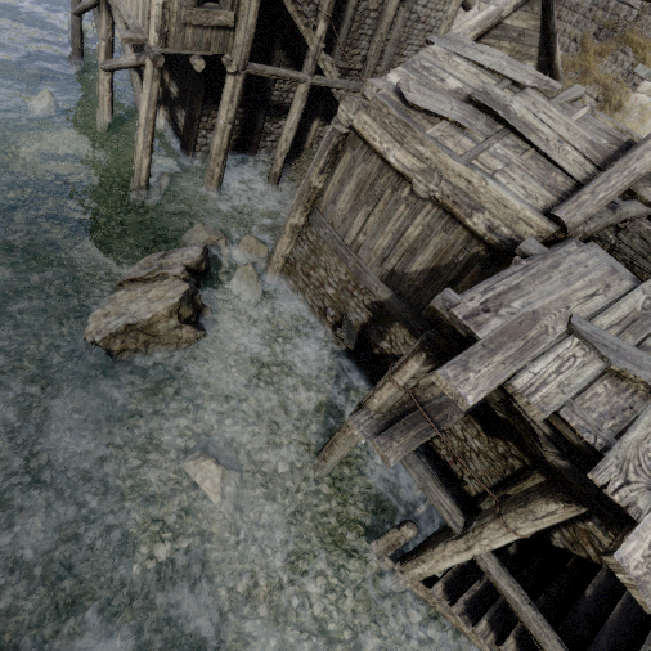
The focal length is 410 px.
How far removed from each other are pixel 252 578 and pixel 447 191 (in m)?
7.51

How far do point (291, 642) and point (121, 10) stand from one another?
15132 millimetres

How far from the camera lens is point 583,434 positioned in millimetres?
4318

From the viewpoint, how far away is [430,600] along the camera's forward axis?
23.3 feet

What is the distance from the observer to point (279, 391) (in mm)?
9708

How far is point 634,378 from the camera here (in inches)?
185

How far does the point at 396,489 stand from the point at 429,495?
2.64 meters

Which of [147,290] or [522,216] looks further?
[147,290]

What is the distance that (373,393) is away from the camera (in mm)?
6833

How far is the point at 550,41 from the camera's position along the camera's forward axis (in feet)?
35.3

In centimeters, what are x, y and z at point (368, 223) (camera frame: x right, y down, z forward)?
(91, -223, 886)

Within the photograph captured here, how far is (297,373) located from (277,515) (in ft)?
10.7

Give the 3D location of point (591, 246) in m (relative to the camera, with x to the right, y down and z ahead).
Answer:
(3.82, -1.16, 6.16)

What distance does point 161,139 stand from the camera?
49.8ft

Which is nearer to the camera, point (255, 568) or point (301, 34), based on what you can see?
point (255, 568)

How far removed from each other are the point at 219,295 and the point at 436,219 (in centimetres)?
610

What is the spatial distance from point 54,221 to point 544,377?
12.4m

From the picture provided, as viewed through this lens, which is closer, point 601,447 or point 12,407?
point 601,447

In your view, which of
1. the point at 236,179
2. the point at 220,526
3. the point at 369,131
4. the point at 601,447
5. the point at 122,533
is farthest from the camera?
the point at 236,179

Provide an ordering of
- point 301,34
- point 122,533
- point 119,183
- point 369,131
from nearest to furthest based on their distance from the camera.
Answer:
point 122,533 → point 369,131 → point 301,34 → point 119,183

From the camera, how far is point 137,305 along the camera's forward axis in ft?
26.8

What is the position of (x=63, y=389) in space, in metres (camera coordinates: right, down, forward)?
(-5.40, 1.29, 8.20)

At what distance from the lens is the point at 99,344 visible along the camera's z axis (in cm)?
785
